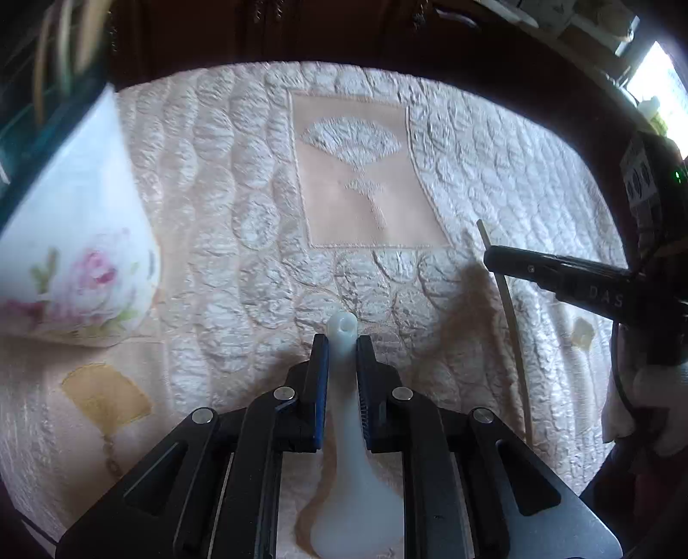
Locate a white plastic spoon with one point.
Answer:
(344, 451)

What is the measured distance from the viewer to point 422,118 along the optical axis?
0.643ft

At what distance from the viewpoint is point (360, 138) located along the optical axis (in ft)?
0.62

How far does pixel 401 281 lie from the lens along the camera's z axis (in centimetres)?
16.1

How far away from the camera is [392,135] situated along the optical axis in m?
0.19

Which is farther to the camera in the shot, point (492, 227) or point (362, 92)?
point (492, 227)

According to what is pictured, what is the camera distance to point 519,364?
6.01 inches

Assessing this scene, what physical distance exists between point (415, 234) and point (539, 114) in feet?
2.97

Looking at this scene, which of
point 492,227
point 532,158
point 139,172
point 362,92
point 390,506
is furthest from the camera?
point 532,158

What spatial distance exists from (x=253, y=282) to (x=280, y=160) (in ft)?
0.30

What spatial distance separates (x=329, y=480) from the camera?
10.5 centimetres

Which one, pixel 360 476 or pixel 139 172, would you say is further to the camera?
pixel 139 172

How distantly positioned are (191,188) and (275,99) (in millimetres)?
92

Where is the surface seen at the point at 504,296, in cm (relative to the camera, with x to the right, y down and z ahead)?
(12.5, 1.1, 17.4)

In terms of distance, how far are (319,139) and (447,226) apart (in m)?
0.12

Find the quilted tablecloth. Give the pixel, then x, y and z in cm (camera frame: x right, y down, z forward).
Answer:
(494, 172), at (15.8, -11.2, 22.2)

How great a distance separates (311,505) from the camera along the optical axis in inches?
3.83

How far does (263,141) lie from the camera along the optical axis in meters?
0.17

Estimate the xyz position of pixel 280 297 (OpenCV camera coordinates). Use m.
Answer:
(-0.033, 0.008, 0.141)
